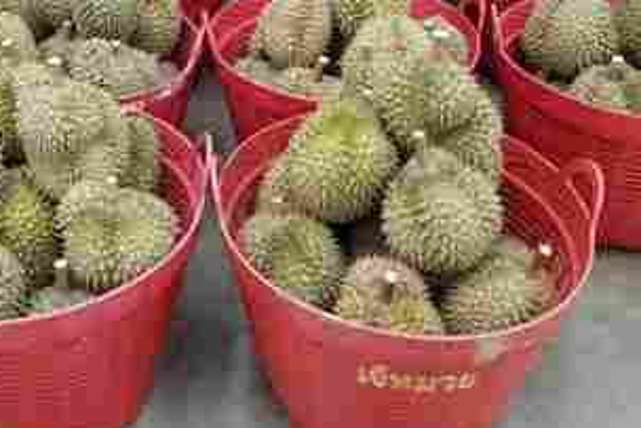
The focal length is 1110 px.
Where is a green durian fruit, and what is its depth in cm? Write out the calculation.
Pixel: (441, 214)
Opposite edges: (422, 135), (454, 275)
Size in the image = √((454 - 422)² + (275 - 135)²) = 144 px
True size ≈ 22.0 cm
Depth = focal length × true size / size in the image = 1110 × 22.0 / 144 = 169.6 cm
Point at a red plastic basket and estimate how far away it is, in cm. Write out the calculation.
Pixel: (408, 367)
Opposite edges: (264, 367), (589, 262)
Size in the image = √((589 - 264)² + (367 - 262)²) = 342 px
True size ≈ 53.9 cm
Depth = focal length × true size / size in the image = 1110 × 53.9 / 342 = 174.9 cm
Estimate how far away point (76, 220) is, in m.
1.74
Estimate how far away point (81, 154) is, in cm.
181.5
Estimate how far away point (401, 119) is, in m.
1.82
